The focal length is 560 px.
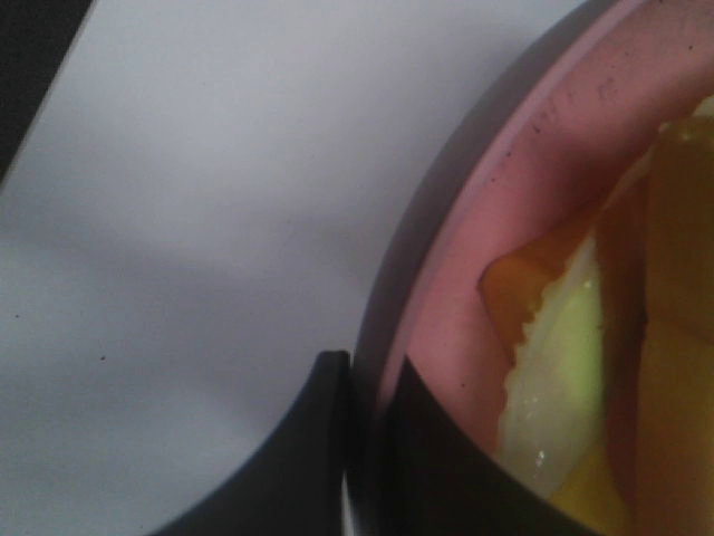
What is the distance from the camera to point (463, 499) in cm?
6.6

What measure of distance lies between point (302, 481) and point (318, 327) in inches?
6.52

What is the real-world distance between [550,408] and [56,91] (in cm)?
15.9

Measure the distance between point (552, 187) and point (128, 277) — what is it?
145 millimetres

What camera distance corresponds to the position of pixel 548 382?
0.374 feet

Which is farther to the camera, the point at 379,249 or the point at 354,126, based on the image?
the point at 379,249

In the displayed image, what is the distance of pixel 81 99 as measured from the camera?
16.9 cm

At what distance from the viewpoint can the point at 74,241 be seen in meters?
0.184

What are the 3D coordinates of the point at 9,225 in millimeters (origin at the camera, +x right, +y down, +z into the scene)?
(-108, -7, 174)

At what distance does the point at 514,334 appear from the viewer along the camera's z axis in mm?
113

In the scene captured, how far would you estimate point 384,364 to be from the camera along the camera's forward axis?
0.089 metres

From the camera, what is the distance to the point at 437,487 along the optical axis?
69 mm

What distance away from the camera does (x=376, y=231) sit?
0.761 ft

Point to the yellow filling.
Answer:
[558,381]

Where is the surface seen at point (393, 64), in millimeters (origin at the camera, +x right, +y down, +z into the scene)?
(13, -68, 209)

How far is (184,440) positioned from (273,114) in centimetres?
13.6

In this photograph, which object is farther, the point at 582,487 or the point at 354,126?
the point at 354,126

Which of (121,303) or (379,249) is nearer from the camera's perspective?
(121,303)
